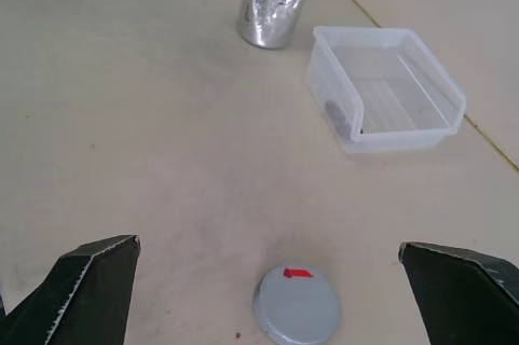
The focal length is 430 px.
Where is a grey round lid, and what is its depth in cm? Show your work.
Pixel: (298, 311)
Edges: (265, 275), (328, 337)
Apparent size = sqrt((328 - 265)**2 + (337 - 275)**2) = 88 px
True size ~ 4.7 cm
Distance from the camera = focal length * true size / apparent size = 430 * 4.7 / 88 = 23.0 cm
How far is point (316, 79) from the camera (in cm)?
34.5
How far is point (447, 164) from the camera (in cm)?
34.0
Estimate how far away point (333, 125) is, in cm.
32.8
